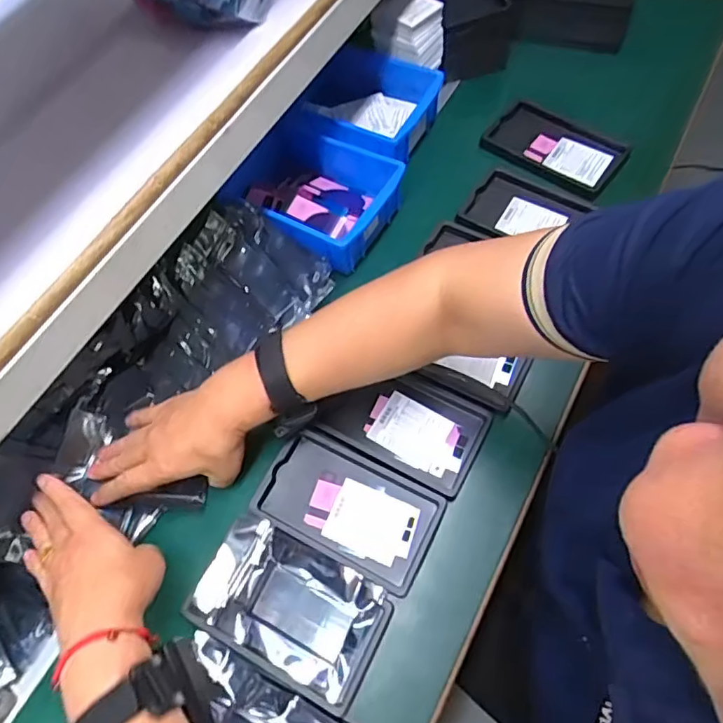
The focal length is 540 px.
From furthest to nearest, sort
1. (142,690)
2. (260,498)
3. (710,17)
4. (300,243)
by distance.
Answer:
1. (710,17)
2. (300,243)
3. (260,498)
4. (142,690)

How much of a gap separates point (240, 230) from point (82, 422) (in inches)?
9.90

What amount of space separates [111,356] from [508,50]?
25.96 inches

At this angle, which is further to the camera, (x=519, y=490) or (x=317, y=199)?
(x=317, y=199)

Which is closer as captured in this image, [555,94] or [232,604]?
[232,604]

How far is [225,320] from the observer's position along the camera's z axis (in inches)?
22.11

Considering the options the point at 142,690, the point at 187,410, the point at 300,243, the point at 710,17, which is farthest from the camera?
the point at 710,17

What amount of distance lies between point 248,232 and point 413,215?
0.490 m

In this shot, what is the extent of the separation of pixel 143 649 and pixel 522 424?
358 millimetres

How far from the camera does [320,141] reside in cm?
64.0

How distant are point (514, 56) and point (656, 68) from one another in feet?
0.645

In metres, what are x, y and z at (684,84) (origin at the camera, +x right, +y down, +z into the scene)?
(0.468, -0.401, 0.785)

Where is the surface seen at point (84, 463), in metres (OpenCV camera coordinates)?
(-0.266, 0.098, 0.520)

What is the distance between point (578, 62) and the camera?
2.415 feet

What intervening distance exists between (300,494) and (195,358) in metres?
0.180

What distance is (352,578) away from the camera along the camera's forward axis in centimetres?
46.6

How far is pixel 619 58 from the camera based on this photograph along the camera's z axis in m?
0.726

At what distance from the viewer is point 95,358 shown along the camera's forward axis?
56.4 cm

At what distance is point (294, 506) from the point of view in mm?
503

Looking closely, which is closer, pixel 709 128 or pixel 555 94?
pixel 555 94

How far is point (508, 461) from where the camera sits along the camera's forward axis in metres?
0.505

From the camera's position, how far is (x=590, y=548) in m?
0.318

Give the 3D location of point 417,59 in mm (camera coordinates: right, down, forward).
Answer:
(69, -376, 675)
